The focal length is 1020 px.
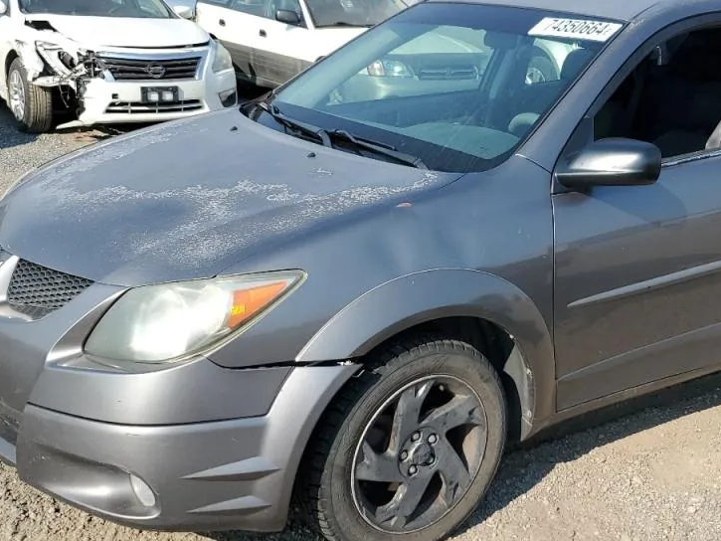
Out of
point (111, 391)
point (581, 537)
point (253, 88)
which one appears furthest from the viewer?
point (253, 88)

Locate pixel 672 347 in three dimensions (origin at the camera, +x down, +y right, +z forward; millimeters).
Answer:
(287, 1165, 3724)

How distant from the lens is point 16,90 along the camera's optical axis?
9.96 m

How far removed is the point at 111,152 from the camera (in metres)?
3.91

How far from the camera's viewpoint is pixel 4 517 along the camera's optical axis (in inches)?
134

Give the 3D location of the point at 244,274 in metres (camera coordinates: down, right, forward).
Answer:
(0.01, -0.32, 2.84)

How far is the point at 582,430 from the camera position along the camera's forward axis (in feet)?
13.5

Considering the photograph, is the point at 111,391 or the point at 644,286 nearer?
the point at 111,391

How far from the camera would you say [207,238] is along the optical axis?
3.00 metres

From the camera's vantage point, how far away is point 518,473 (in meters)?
3.77

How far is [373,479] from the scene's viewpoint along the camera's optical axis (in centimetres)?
305

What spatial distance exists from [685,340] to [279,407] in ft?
5.66

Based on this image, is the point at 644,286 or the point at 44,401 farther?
the point at 644,286

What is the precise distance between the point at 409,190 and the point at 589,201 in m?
0.63

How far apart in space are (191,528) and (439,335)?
92cm

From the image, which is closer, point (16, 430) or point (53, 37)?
point (16, 430)

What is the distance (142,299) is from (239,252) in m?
0.29

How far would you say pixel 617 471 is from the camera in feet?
12.4

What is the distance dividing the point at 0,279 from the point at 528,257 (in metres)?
1.61

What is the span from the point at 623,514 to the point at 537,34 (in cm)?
180

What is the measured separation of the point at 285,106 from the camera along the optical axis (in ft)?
13.8

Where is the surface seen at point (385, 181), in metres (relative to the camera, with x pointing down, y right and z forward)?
(-0.28, 0.08, 3.27)

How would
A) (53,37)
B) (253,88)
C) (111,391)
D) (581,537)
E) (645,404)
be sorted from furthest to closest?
(253,88) > (53,37) > (645,404) > (581,537) > (111,391)
